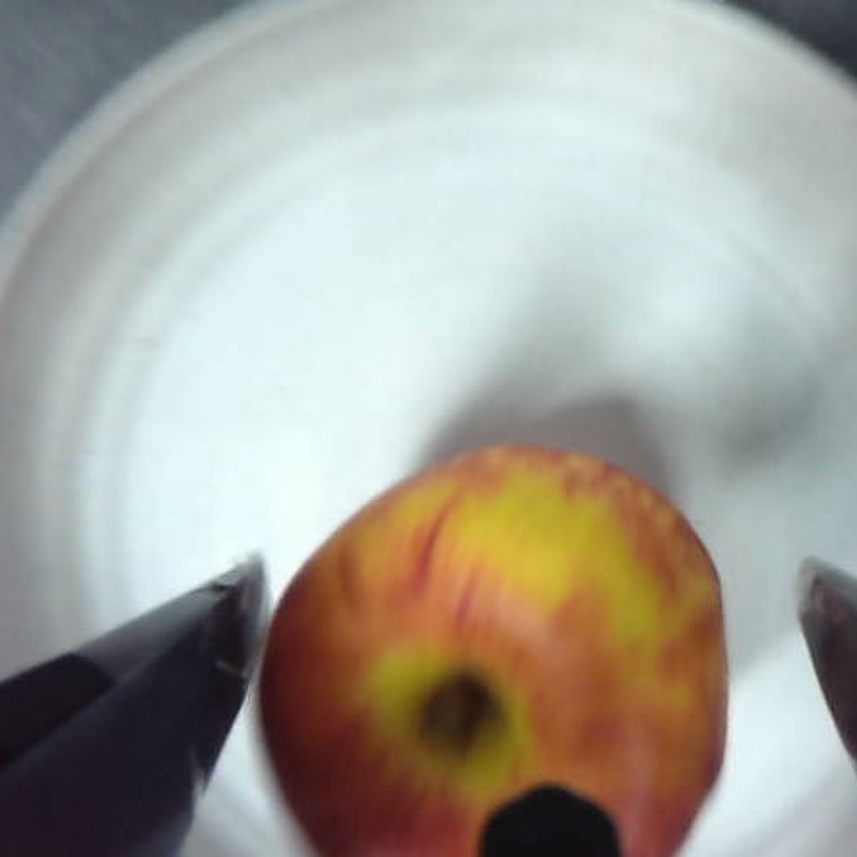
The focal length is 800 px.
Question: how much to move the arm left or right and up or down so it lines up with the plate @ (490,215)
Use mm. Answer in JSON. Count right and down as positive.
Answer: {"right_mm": -9, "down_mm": -54}

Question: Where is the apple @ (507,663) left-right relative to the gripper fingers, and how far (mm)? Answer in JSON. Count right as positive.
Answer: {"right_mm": -4}

